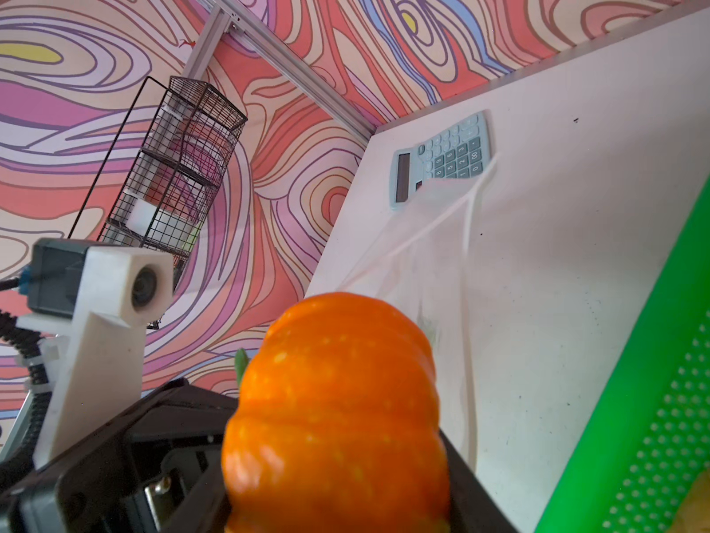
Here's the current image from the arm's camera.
Question: Depth check: which is nearer the camera, point [464, 182] or point [637, 208]?
(A) point [464, 182]
(B) point [637, 208]
Answer: B

Question: Could you estimate how far point [9, 376] is from the camera?
(A) 0.467 meters
(B) 0.069 meters
(C) 0.130 meters
(D) 0.246 meters
Answer: A

Question: When you look at this photo, can you tell me which of the two, point [90, 260] or point [535, 255], is positioned farther away from the camera that took it?
(A) point [90, 260]
(B) point [535, 255]
Answer: B

Question: What's the range from the camera to point [272, 227]?
(A) 0.677 meters
(B) 1.084 meters
Answer: A

Question: Next, the distance between point [513, 75] and point [637, 208].
(A) 0.191 meters
(B) 0.287 meters
(C) 0.127 meters
Answer: B

Question: From where this photo was taken, how far away is point [513, 75]?
(A) 0.453 meters
(B) 0.922 meters
Answer: A

